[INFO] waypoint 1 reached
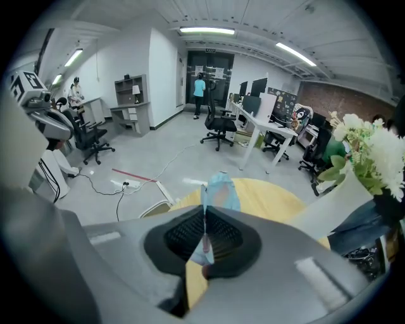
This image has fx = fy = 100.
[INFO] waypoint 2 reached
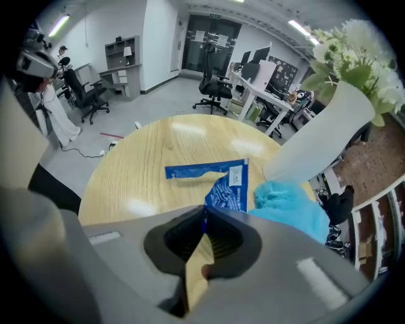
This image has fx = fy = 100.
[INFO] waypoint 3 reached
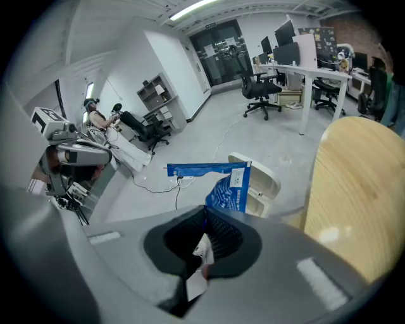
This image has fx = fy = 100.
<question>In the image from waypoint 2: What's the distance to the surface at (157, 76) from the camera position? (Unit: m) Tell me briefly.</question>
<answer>Depth: 1.91 m.</answer>
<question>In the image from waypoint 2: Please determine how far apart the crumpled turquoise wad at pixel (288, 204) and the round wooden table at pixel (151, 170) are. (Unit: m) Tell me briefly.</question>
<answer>Estimated: 0.23 m.</answer>
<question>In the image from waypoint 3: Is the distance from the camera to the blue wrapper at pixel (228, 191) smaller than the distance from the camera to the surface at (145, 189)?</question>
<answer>yes</answer>
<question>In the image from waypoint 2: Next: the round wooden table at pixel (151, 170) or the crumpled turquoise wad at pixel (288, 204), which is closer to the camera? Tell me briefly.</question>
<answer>The crumpled turquoise wad, it seems.</answer>
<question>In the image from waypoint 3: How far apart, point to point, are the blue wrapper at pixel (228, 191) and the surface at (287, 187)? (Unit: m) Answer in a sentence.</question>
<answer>That's roughly 0.84 m.</answer>
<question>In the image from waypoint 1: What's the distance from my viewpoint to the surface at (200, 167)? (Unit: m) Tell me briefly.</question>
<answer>Somewhere near 1.38 m.</answer>
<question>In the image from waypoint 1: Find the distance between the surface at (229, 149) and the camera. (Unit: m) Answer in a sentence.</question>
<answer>The depth is 1.85 m.</answer>
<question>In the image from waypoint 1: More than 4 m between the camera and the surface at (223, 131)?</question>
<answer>no</answer>
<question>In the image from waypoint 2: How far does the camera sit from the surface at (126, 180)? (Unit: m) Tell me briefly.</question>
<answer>0.14 m, roughly.</answer>
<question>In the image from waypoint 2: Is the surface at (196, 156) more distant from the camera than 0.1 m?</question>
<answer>yes</answer>
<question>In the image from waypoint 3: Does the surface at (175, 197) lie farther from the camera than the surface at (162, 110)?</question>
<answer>no</answer>
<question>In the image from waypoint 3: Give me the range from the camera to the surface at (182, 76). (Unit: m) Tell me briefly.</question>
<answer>Around 1.93 m.</answer>
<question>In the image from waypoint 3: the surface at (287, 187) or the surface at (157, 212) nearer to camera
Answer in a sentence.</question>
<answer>The surface at (287, 187) is the nearer one.</answer>
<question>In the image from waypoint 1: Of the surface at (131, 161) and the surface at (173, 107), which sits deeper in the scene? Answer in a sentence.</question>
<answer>That would be the surface at (173, 107).</answer>
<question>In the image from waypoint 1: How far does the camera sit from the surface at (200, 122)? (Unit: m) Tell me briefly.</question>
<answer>Estimated at 2.94 m.</answer>
